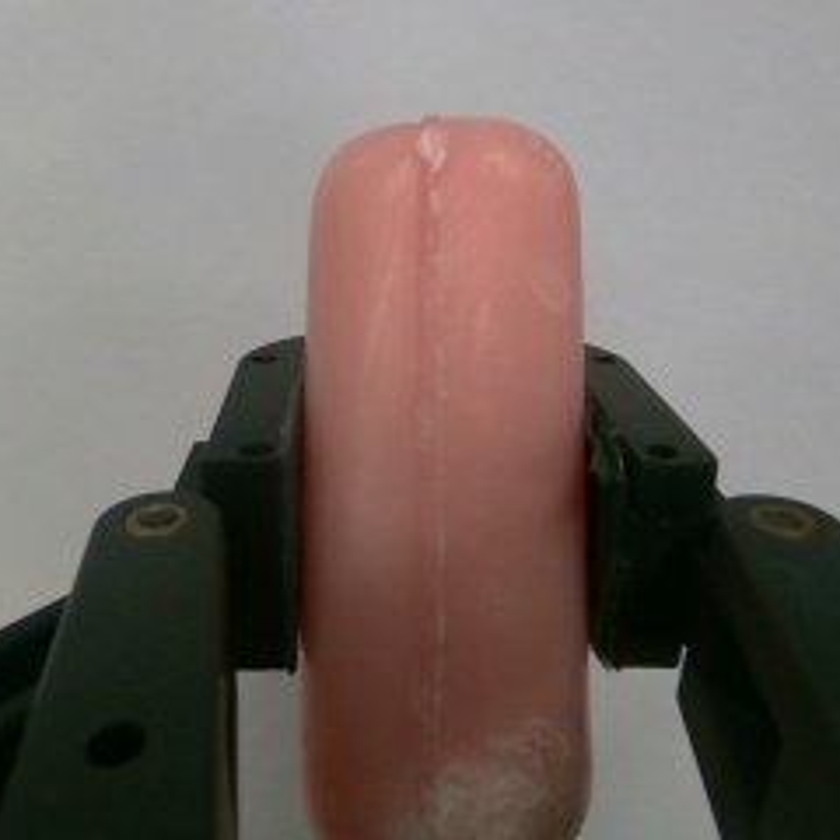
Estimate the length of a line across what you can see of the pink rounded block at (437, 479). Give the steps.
Real span ≈ 3.2 cm
Edges: (306, 479), (582, 479)
Span in the image = 582 - 306 = 276 px
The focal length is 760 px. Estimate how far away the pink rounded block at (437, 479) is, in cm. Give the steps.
Distance = focal length × real span / span in the image = 760 × 3.2 / 276 = 8.8 cm
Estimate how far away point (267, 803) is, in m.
0.148
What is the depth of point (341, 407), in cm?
8.5
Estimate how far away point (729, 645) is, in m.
0.073
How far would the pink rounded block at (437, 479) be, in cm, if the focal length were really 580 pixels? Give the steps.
Distance = focal length × real span / span in the image = 580 × 3.2 / 276 = 6.7 cm
